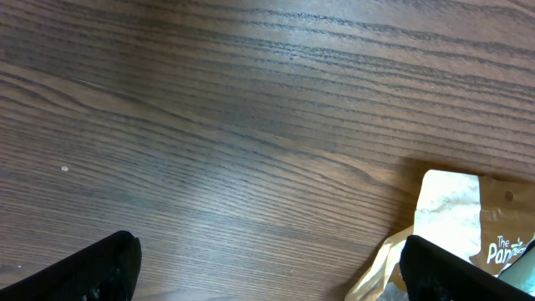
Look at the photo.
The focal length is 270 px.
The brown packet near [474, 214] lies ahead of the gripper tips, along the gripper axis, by 0.07 meters.
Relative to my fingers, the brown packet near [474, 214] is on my right.
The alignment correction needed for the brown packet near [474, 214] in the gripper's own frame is 0.14 meters to the right and 0.05 meters down.
